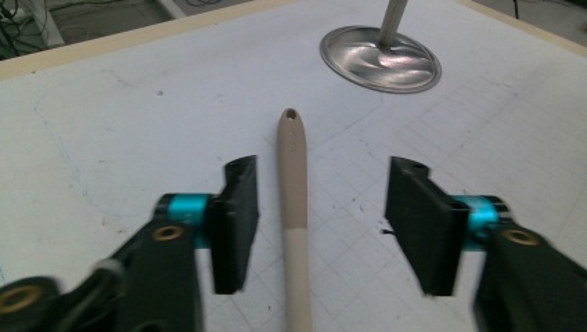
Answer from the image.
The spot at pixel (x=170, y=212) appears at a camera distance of 0.078m.
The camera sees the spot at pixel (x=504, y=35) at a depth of 0.453m.
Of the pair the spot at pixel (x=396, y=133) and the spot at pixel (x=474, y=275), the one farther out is the spot at pixel (x=396, y=133).
